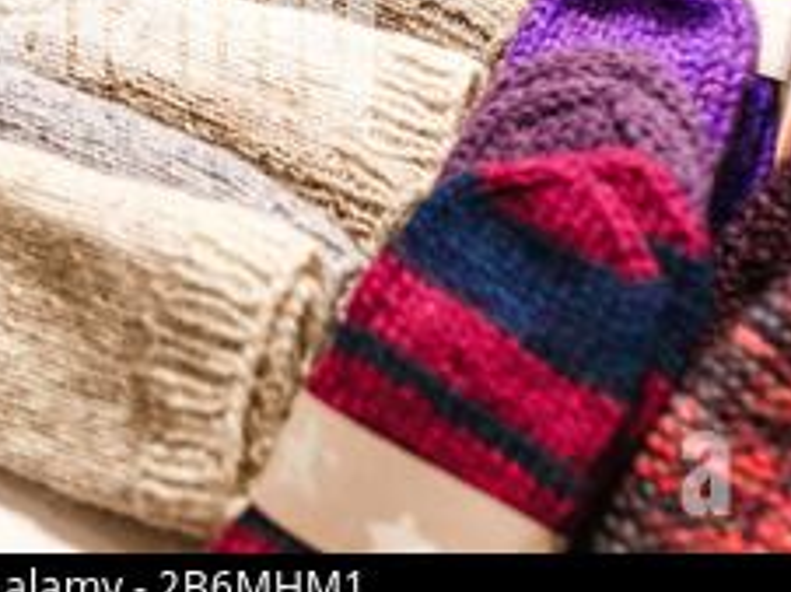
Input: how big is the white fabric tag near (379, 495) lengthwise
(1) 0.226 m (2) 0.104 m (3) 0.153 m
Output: (2)
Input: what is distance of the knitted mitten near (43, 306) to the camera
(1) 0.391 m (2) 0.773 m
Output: (2)
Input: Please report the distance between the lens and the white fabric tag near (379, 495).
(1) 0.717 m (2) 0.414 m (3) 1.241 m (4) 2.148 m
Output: (1)
